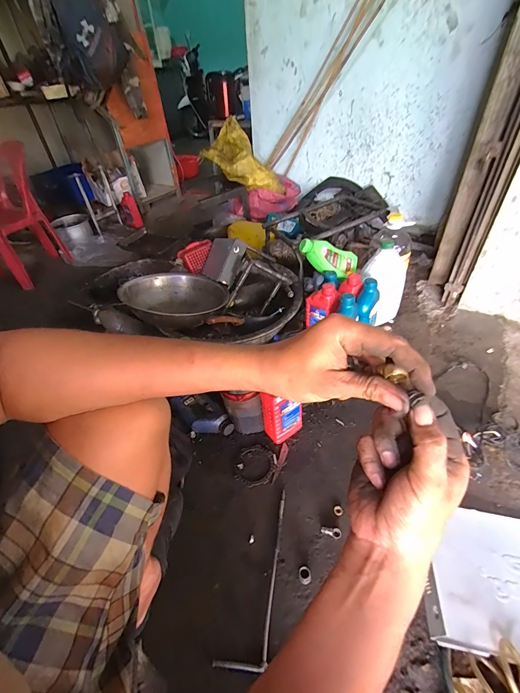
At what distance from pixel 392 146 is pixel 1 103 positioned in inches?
91.69

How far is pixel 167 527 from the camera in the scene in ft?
2.180

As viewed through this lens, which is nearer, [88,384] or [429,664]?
[88,384]

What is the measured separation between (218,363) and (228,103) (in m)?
2.474

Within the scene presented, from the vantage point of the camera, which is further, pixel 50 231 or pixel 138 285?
pixel 50 231

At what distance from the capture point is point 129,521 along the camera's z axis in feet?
1.055

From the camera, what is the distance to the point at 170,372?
11.90 inches

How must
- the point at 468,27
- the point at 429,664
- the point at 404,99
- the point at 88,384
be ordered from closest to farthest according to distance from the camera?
the point at 88,384
the point at 429,664
the point at 468,27
the point at 404,99

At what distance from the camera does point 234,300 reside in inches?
44.15

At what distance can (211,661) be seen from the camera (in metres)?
0.549

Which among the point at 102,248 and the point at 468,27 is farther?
the point at 102,248

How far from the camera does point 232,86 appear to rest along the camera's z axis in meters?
2.030

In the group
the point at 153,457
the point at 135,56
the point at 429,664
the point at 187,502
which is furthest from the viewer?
the point at 135,56

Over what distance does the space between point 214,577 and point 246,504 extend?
15.6 centimetres

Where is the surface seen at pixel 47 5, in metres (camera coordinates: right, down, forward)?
(-0.929, -1.494, 1.349)

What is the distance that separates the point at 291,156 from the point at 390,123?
21.26 inches

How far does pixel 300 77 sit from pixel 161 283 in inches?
51.64

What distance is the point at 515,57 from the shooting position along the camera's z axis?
32.47 inches

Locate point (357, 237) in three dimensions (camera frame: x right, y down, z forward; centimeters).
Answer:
(50.1, -56.3, 158.8)

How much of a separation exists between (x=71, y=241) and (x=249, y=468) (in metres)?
1.775

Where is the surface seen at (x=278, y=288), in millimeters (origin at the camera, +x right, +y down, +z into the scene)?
(70, -217, 1152)

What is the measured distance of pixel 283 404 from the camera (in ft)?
2.559

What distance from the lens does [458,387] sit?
92.3 centimetres
